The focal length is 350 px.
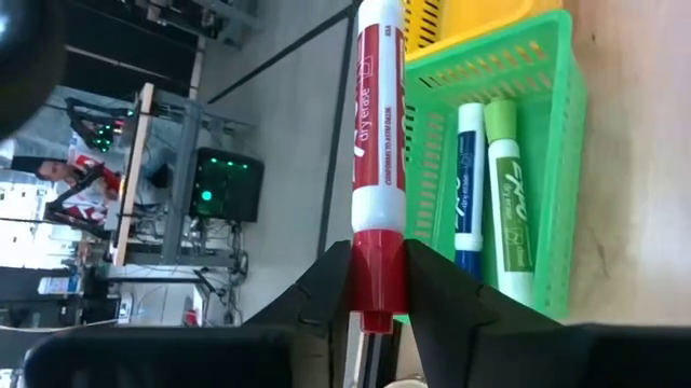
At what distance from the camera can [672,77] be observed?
0.157m

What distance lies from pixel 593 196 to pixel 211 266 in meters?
2.775

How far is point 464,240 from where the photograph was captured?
0.681 ft

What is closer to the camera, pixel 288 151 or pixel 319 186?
pixel 319 186

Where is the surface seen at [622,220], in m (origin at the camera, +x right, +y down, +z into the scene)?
(0.130, 0.011, 0.164)

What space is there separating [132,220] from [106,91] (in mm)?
2061

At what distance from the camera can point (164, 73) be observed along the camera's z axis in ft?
12.338

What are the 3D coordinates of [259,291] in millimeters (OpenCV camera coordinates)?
(-612, 655, 2424)

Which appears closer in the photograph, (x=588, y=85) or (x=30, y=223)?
(x=588, y=85)

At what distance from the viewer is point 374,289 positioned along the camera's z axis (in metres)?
0.092

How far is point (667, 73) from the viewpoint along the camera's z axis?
0.520 ft

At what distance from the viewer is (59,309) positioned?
2631 mm

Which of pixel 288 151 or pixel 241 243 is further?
pixel 241 243

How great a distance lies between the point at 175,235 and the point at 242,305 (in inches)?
27.99

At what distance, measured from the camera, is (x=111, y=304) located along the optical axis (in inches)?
113.97

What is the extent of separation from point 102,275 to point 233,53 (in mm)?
2488

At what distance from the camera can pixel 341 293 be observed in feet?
0.238
